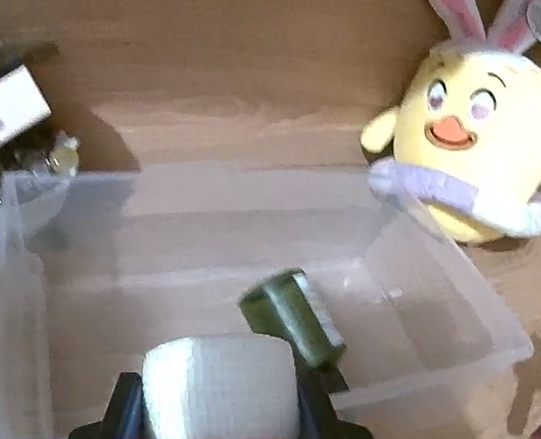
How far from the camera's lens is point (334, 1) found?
1.211 ft

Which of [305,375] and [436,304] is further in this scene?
[436,304]

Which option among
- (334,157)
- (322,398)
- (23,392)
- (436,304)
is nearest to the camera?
(322,398)

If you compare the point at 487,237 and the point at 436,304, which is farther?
the point at 487,237

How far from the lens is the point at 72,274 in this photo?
27.8 centimetres

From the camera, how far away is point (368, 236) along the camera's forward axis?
35.6 centimetres

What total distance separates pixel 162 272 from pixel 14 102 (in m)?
0.146

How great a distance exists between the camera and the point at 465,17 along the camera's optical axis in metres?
0.372

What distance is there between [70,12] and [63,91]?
2.43 inches

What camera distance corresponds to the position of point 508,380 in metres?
0.298

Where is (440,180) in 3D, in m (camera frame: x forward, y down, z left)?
(0.350, -0.033, -0.133)

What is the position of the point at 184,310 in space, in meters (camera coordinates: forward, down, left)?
(0.284, 0.056, 0.053)

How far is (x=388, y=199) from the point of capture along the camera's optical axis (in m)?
0.335

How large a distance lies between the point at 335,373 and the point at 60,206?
0.177 meters

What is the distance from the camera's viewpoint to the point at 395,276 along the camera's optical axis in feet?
1.082

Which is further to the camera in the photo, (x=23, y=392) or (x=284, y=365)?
(x=23, y=392)

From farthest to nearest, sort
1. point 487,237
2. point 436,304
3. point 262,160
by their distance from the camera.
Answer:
point 262,160 > point 487,237 > point 436,304

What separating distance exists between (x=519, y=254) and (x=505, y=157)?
146 mm

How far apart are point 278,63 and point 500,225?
0.732 feet

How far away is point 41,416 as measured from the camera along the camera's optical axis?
18.4 centimetres

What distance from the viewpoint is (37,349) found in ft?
0.700

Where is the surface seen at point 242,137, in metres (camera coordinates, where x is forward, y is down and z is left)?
(0.416, -0.074, 0.024)

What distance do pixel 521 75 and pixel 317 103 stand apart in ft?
0.620
